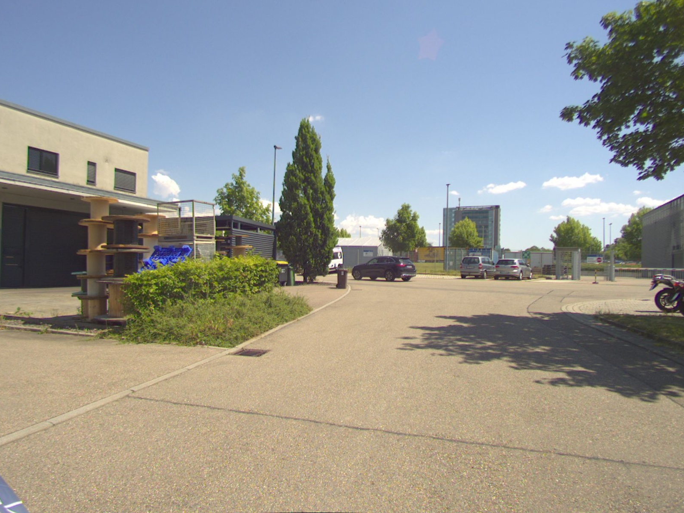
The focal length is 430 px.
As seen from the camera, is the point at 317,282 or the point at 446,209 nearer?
the point at 317,282

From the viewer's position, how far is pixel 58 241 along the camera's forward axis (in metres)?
23.1

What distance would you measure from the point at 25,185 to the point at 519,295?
2220 cm

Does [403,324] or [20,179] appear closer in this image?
[403,324]

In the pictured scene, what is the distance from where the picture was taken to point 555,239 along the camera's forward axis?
80.9 m

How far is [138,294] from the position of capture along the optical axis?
8047 millimetres

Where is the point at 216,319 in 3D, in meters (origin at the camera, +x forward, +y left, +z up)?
(7.82, 2.33, -1.14)

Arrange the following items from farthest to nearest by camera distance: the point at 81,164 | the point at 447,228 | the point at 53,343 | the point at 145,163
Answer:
the point at 447,228
the point at 145,163
the point at 81,164
the point at 53,343

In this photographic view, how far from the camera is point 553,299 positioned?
16.6 metres

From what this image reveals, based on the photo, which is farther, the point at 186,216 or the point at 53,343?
the point at 186,216

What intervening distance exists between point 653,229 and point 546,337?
64.7 m

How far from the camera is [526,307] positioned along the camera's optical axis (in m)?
13.3

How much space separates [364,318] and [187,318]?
4.46 metres

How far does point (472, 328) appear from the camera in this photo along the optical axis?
9.23m

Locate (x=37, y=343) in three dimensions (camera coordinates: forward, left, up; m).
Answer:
(7.57, 5.63, -1.56)

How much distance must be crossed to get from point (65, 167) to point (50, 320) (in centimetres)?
1691

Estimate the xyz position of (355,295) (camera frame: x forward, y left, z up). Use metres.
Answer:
(17.95, -0.57, -1.60)

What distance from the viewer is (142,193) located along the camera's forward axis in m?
28.0

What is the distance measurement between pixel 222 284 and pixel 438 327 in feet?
16.5

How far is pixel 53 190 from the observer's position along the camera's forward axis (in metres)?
19.6

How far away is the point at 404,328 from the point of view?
9312 millimetres

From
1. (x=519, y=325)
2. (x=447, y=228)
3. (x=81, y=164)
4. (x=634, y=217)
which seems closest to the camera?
(x=519, y=325)

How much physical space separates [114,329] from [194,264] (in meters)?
2.03
